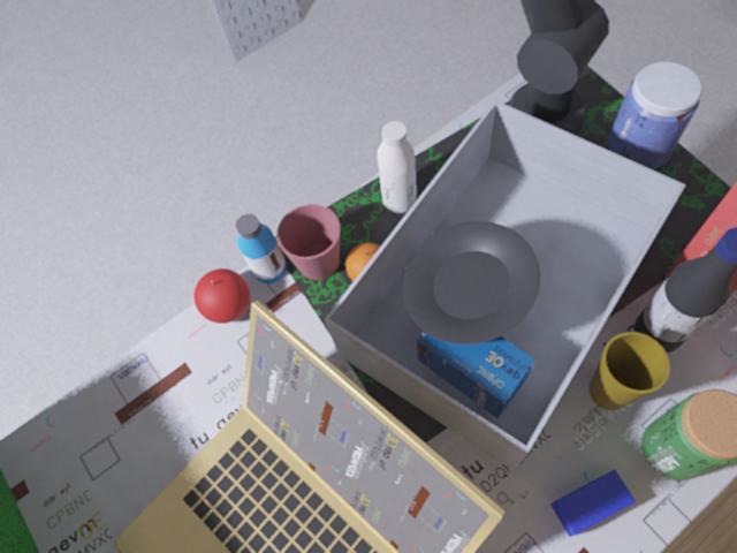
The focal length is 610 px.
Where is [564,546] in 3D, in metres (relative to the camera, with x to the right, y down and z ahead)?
(0.218, 0.300, 0.676)

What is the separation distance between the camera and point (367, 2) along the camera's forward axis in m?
2.31

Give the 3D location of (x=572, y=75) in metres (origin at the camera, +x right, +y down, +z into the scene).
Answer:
(0.261, -0.256, 0.776)

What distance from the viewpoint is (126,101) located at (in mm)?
2193

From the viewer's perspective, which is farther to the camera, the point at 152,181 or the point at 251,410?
the point at 152,181

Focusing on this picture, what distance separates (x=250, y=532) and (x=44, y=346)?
1357mm

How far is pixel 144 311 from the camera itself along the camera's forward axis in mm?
1804

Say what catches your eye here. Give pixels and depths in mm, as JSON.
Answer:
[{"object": "cup", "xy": [311, 240], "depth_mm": 866}, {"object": "bottle", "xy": [260, 249], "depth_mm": 780}, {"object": "block", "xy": [592, 502], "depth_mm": 668}, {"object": "box", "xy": [478, 369], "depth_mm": 698}]

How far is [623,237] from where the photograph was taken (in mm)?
836

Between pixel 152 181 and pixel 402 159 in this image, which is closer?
pixel 402 159

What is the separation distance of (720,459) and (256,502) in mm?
497

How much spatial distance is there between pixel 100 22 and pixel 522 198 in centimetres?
217.4

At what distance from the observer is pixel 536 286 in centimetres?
69.3

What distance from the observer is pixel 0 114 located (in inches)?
87.51

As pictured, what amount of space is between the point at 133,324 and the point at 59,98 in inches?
39.75

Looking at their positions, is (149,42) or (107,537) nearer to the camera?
(107,537)

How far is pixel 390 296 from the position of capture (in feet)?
2.72

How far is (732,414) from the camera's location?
590mm
